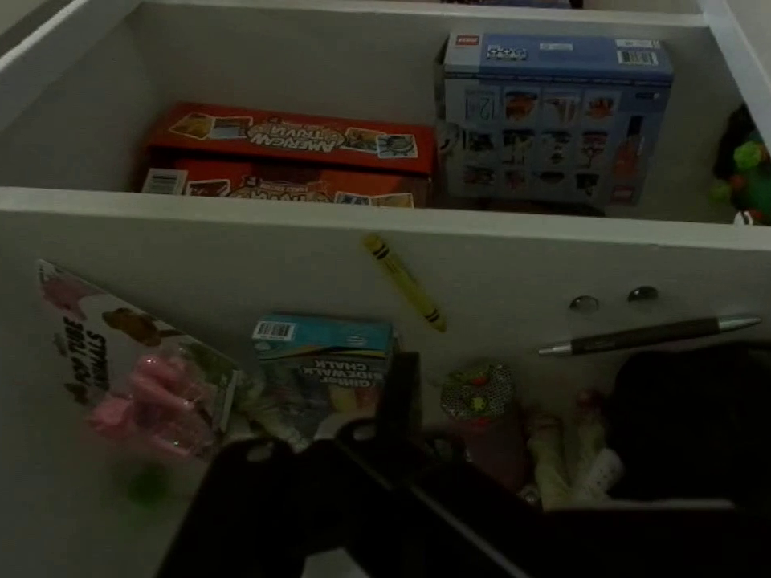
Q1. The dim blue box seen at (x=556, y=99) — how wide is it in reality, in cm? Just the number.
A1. 18.9

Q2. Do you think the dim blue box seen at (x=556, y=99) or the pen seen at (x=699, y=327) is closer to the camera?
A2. pen

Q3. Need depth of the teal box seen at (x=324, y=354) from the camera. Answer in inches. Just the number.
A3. 14.5

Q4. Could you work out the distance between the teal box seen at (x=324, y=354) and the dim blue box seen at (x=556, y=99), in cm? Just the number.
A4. 29.1

